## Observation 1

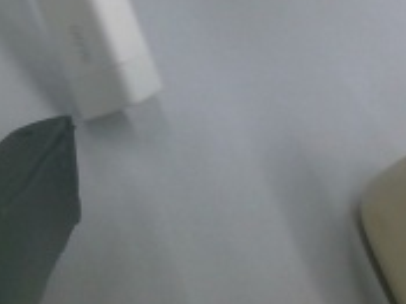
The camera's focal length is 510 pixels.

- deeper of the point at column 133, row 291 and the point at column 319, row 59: The point at column 319, row 59
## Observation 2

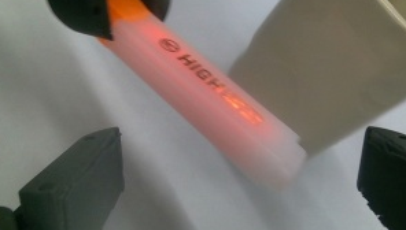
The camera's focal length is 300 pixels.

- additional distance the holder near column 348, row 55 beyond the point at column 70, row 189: 6.8 centimetres
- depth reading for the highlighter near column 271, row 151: 9.6 centimetres
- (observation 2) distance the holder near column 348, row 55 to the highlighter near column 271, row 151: 6.8 centimetres
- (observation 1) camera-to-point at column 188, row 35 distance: 19.7 centimetres
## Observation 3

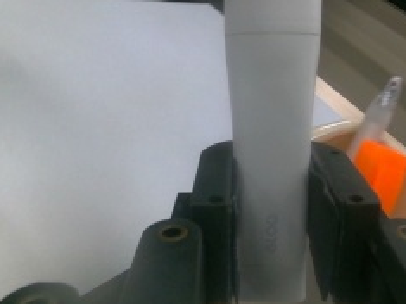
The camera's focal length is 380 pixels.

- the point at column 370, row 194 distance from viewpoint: 7.5 centimetres
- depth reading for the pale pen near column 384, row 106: 16.5 centimetres
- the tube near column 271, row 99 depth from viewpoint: 8.6 centimetres
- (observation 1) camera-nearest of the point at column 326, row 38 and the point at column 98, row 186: The point at column 98, row 186
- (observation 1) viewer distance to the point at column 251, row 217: 17.0 centimetres
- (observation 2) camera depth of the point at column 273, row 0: 32.2 centimetres
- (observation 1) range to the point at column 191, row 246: 15.2 centimetres
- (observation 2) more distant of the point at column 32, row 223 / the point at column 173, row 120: The point at column 173, row 120
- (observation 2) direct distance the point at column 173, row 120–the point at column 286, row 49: 7.5 centimetres
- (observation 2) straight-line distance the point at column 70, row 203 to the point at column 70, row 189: 0.3 centimetres
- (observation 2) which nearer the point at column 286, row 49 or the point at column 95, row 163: The point at column 95, row 163
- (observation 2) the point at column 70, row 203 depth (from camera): 6.4 centimetres
